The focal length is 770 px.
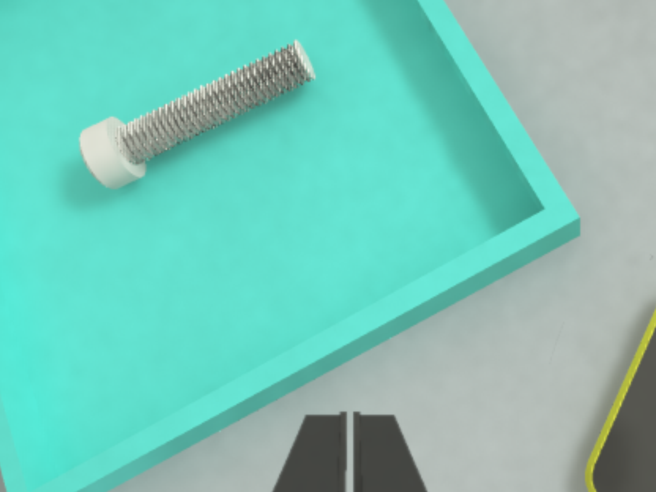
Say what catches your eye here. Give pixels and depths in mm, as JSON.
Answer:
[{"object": "bolt", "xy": [190, 115], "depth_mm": 281}, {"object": "tray", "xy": [221, 205], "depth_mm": 289}]

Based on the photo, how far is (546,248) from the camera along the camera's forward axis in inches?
9.54

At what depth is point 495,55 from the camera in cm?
27.2

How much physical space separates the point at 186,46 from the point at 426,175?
0.382ft

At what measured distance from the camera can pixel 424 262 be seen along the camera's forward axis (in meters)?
0.26

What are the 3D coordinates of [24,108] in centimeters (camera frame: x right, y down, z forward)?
(-12.8, -5.8, 33.1)

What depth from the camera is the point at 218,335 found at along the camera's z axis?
276 mm

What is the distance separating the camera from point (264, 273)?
27.6 centimetres

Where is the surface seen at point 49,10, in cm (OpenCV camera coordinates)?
(-12.1, -10.3, 34.0)

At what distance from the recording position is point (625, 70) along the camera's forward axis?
0.838 feet

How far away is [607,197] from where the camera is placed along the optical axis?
24.7 cm

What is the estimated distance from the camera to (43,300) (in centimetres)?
30.3
